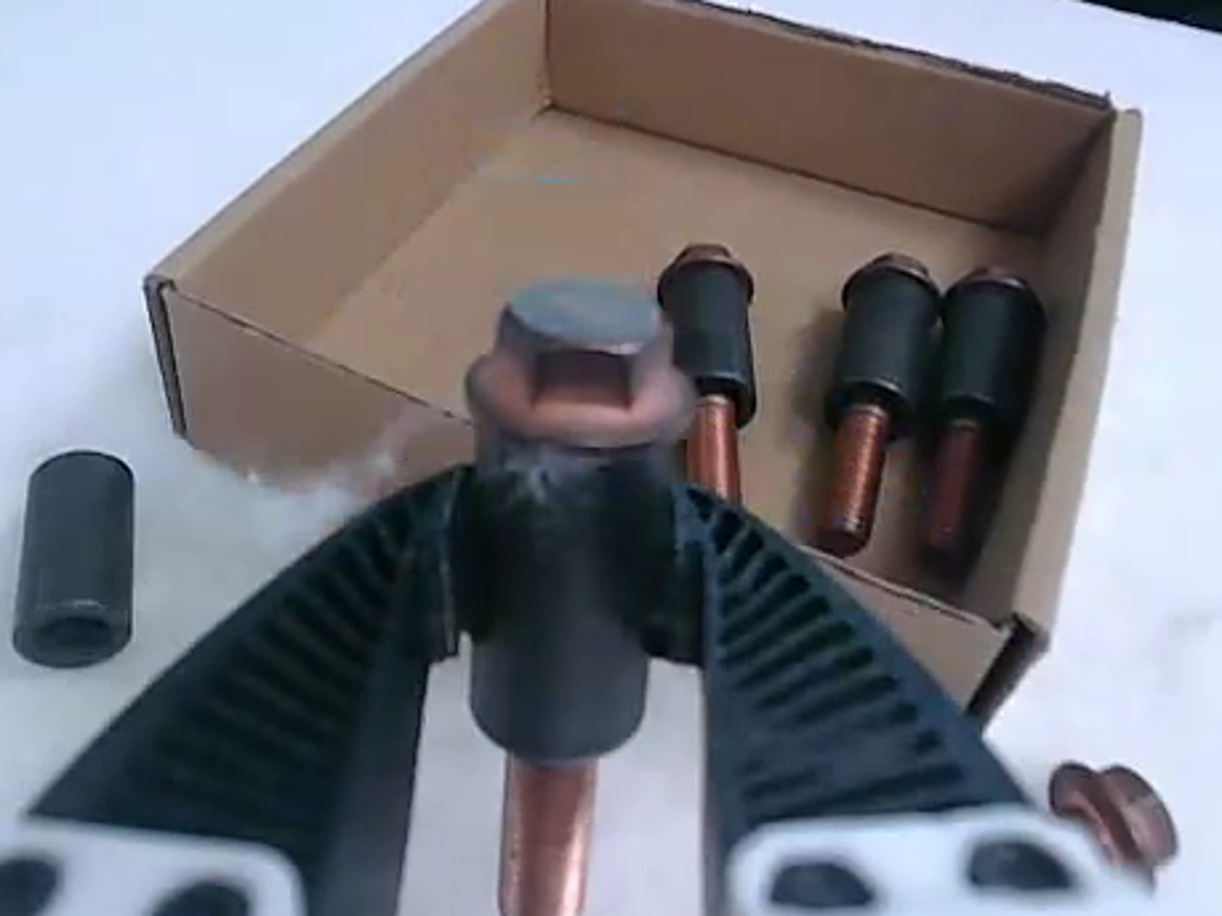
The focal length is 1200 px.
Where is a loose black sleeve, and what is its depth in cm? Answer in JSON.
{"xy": [75, 555], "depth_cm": 20.1}
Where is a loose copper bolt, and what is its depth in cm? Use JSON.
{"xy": [1116, 816], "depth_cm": 17.3}
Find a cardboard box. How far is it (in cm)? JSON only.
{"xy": [342, 243], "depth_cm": 25.6}
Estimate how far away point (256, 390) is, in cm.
21.0
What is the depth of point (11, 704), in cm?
19.6
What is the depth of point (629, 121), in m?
0.32
